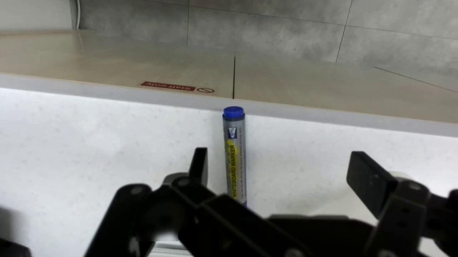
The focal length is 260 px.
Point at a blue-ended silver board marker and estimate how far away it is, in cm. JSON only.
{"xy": [233, 112], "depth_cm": 20.9}
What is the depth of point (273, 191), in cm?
25.5
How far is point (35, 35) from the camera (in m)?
0.694
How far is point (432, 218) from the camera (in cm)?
11.3
